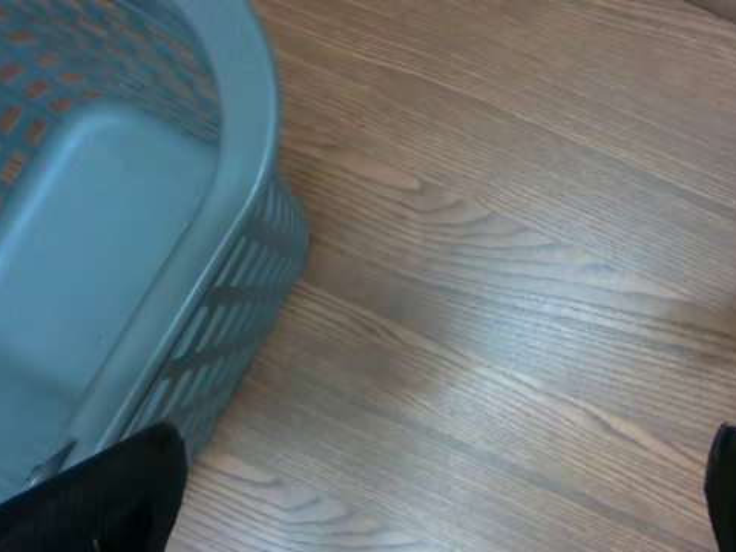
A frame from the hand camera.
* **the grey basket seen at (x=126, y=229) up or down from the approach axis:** down
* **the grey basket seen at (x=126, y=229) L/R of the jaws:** left
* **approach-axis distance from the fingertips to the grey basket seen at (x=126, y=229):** 33 centimetres
